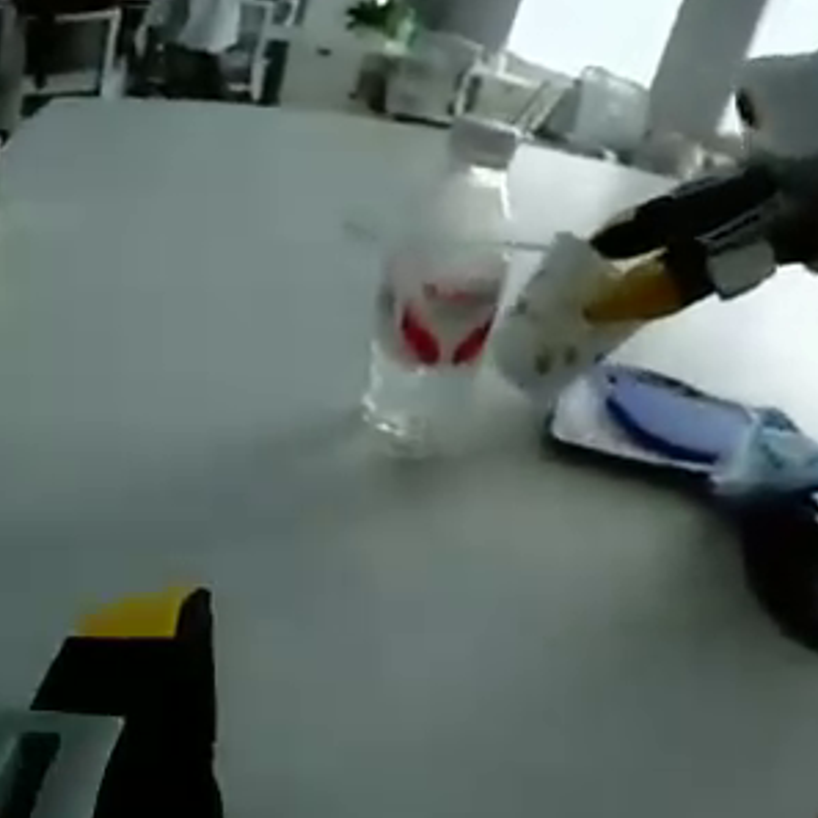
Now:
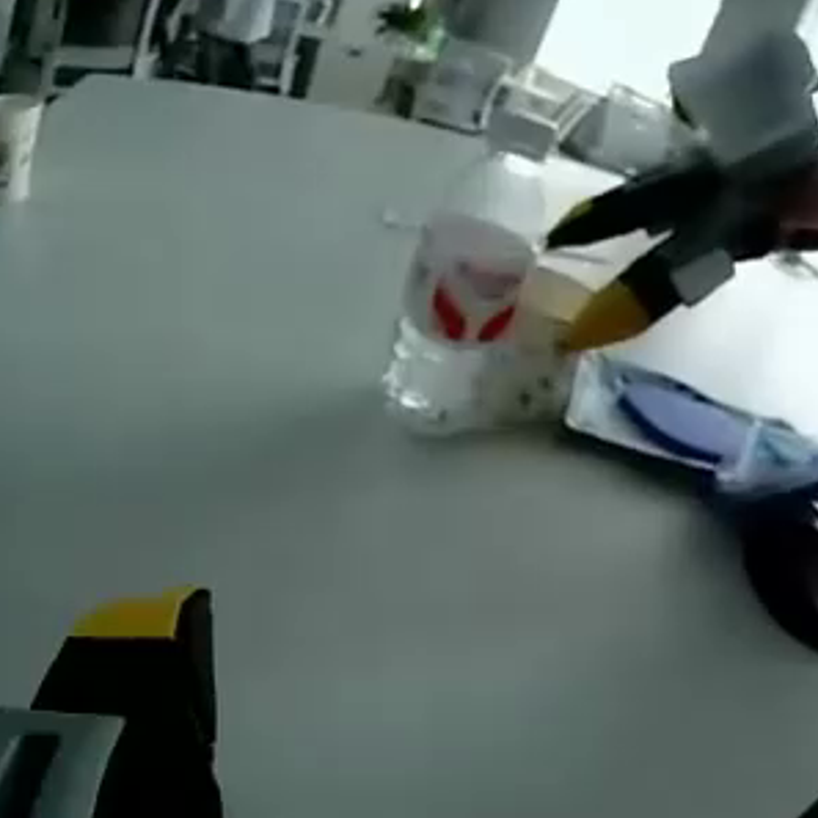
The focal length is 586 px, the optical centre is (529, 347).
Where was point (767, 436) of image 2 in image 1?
[762, 437]
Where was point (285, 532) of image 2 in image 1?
[271, 576]
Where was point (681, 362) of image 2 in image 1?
[668, 353]
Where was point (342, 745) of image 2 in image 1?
[344, 789]
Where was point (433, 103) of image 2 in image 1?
[406, 96]
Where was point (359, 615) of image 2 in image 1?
[351, 656]
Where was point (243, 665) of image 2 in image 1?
[240, 716]
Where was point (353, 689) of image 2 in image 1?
[351, 733]
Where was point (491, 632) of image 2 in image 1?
[486, 662]
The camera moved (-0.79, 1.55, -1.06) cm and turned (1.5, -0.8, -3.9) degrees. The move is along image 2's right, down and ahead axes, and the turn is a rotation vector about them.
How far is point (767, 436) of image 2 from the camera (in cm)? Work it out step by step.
Match in image 1: (762, 437)
Lens distortion: too large to triangulate
Depth ≈ 32.4 cm
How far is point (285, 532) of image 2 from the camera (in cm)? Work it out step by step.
Match in image 1: (271, 576)
Lens distortion: too large to triangulate
Depth ≈ 22.8 cm
